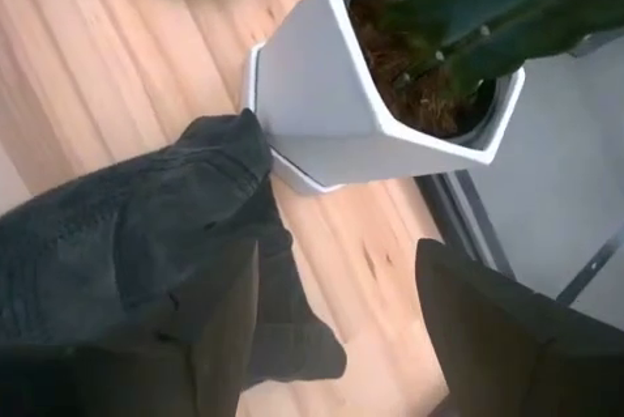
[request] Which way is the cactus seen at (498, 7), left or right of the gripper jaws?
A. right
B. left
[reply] A. right
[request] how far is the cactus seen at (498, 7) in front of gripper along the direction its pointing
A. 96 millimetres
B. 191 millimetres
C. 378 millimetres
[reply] A. 96 millimetres
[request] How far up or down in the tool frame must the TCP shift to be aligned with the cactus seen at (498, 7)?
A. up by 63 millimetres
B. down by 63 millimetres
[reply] A. up by 63 millimetres
